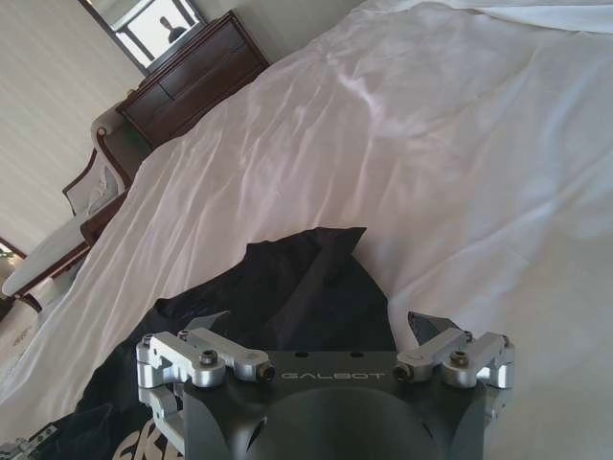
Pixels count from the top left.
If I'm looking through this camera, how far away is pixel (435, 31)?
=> 66.1 centimetres.
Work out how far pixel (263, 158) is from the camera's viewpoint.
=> 73.5 centimetres.
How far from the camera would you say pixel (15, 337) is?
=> 335.3 centimetres.
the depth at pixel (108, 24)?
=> 296.3 centimetres.
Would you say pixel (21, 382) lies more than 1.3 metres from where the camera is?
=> Nope.
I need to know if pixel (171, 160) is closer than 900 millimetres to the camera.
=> Nope.
